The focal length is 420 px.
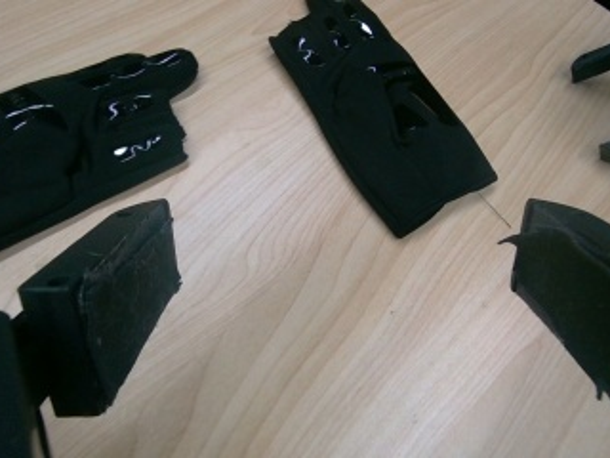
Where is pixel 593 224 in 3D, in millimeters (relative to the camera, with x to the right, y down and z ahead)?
(57, -1, 80)

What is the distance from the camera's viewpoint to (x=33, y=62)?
0.29 metres

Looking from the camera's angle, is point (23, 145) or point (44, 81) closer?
point (23, 145)

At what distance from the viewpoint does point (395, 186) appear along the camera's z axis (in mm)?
264

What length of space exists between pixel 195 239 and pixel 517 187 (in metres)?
0.23

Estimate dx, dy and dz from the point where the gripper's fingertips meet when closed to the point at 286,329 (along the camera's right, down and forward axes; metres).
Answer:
(-0.024, 0.054, 0.122)

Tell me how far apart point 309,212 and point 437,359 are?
116 mm

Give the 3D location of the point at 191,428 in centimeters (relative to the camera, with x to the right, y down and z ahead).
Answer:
(-5.6, 9.9, 20.7)

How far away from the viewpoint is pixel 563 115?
1.089 feet

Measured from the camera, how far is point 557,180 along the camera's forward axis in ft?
0.99

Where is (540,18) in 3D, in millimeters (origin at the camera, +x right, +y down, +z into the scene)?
(223, -200, 382)

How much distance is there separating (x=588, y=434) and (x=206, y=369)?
0.21 meters

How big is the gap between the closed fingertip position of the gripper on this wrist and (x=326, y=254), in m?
0.14

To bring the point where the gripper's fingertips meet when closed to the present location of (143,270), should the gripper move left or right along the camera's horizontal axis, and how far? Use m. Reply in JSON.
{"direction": "left", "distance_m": 0.046}

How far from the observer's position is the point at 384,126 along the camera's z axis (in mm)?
283

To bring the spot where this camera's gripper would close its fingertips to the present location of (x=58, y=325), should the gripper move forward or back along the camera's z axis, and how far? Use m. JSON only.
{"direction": "back", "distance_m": 0.047}

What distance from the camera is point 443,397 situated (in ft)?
0.74

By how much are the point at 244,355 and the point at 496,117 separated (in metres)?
0.26

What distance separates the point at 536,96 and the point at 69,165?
352mm

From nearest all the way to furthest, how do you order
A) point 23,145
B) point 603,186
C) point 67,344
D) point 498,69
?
point 67,344 < point 23,145 < point 603,186 < point 498,69

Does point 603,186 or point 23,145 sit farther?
point 603,186

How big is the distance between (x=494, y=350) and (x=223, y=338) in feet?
0.52

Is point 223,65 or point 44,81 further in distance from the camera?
point 223,65

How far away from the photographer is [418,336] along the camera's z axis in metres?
0.24

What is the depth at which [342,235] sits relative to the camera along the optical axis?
0.26 meters

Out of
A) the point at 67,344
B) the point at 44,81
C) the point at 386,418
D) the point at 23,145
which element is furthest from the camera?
the point at 44,81

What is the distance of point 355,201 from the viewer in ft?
0.89
